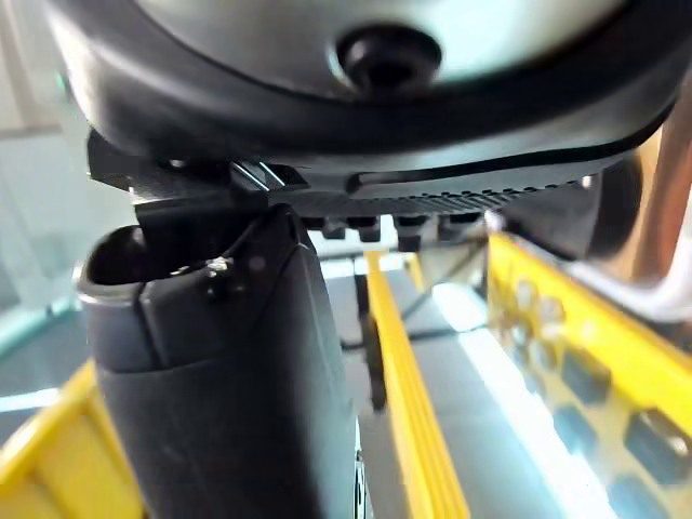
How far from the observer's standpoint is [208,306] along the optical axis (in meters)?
0.054

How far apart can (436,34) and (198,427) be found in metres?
0.076

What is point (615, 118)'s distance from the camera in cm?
5.6

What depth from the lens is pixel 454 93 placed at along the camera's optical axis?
54 mm

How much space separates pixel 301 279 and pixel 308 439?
0.114 feet

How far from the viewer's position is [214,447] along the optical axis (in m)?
0.063

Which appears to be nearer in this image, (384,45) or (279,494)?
(384,45)

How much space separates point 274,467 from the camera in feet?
0.213

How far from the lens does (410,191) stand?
0.079 m

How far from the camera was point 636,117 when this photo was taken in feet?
0.189

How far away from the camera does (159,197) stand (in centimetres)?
6.5

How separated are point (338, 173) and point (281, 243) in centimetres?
1.9

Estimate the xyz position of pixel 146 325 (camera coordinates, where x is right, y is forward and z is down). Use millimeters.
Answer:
(-34, 54, 10)

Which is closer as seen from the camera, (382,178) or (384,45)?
(384,45)

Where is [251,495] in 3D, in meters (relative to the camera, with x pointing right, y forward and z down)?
(-0.020, 0.066, 0.046)

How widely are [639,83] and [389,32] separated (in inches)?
1.64

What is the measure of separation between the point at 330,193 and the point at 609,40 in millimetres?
57

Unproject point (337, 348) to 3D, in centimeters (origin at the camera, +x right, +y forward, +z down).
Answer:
(-0.4, 9.2, 2.4)

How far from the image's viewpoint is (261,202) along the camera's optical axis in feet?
0.231

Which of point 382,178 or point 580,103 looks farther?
point 382,178

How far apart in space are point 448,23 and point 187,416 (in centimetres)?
7.7
